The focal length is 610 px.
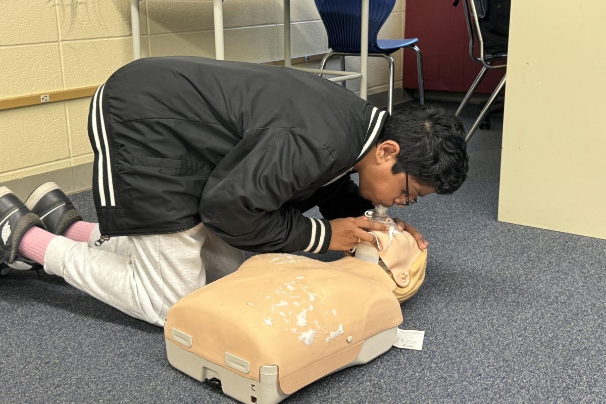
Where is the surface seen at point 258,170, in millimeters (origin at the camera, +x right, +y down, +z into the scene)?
(-85, -60, 1155)

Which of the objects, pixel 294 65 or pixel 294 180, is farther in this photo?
pixel 294 65

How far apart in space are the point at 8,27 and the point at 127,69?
1.02 m

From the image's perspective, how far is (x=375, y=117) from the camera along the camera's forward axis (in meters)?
1.31

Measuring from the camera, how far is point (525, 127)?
6.23ft

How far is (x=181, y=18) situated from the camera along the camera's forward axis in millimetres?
2637

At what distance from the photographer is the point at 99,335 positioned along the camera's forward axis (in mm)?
1321

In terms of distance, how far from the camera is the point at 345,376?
117cm

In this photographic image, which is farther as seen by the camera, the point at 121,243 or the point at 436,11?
the point at 436,11

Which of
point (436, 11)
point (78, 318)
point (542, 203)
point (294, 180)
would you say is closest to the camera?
point (294, 180)

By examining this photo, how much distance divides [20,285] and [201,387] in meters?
0.70

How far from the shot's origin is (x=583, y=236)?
1.89 metres

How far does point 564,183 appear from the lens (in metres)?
1.88

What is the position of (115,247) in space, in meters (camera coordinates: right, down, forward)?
(-0.47, 0.11, 1.52)

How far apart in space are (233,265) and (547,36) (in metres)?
1.16

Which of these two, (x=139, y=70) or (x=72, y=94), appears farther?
(x=72, y=94)

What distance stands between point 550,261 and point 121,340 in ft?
3.84

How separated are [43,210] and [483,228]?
1331 mm

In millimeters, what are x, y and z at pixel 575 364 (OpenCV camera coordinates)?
(547, 326, 1219)

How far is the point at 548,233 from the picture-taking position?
193 cm

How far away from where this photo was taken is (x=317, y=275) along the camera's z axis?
118cm

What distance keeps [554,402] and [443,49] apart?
328 cm

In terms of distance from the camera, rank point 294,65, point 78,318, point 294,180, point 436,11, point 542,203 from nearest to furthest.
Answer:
point 294,180
point 78,318
point 542,203
point 294,65
point 436,11
